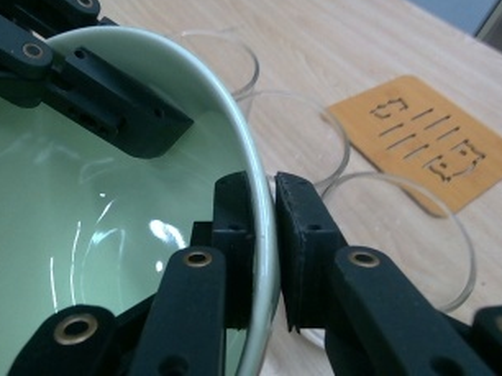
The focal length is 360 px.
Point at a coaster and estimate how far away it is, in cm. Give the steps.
Position in the image: (419, 137)
Edges: (358, 95), (490, 188)
Size in the image = √((490 − 358)² + (188 − 95)²) = 161 px
Real size ≈ 14.0 cm
Distance = focal length × real size ÷ size in the image = 360 × 14.0 ÷ 161 = 31.3 cm
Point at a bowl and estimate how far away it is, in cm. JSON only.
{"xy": [38, 224], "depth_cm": 14.3}
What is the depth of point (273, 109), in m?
0.334
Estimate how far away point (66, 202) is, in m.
0.148
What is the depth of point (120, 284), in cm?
16.6
